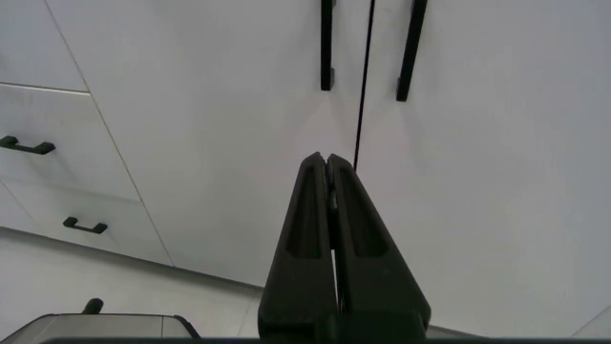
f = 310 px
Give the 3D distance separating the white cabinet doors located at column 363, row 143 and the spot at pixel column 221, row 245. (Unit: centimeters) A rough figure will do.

around 36 cm

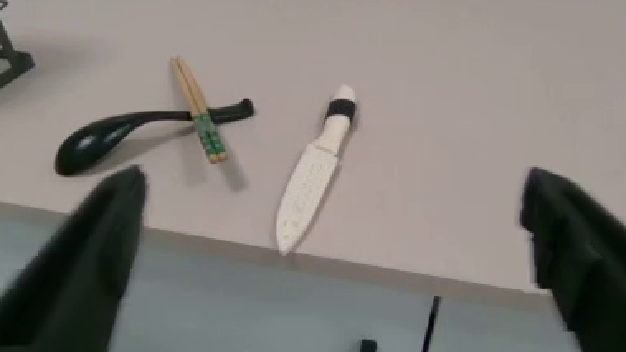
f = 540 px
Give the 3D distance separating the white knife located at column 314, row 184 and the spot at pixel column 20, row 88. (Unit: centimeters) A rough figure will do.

around 31 cm

